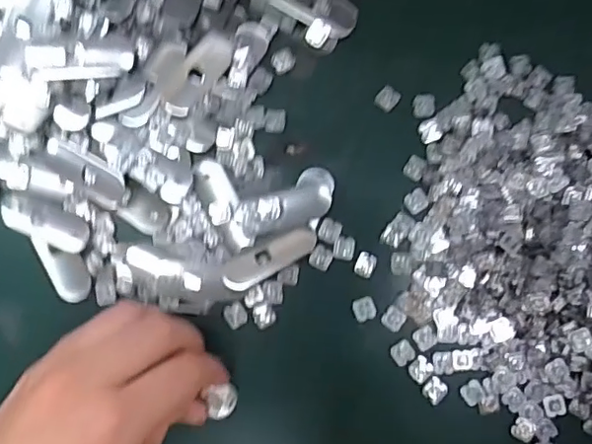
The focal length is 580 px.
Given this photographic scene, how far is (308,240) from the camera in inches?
11.55

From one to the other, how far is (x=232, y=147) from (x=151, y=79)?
0.175ft

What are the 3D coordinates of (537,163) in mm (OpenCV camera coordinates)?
(120, -29, 289)

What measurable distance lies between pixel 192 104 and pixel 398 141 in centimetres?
10.7

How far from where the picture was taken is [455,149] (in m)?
0.294

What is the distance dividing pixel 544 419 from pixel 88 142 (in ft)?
0.882

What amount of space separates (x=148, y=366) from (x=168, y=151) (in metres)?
0.114

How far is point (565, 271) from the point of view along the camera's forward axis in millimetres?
279

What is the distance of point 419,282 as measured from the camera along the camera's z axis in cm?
29.0

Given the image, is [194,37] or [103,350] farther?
[194,37]

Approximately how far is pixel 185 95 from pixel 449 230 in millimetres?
150

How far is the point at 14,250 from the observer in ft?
0.982

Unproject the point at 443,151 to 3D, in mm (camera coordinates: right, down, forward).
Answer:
(75, -36, 295)

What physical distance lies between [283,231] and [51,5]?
162 millimetres

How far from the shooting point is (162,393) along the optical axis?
0.765 ft

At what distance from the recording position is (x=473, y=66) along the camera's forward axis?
0.976 feet

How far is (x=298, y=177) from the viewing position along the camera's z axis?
0.979 ft

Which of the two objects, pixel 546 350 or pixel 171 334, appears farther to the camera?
pixel 546 350

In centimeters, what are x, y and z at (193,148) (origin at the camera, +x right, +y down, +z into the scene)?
(-5.2, -3.8, 29.8)

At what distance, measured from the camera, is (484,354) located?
0.939 feet
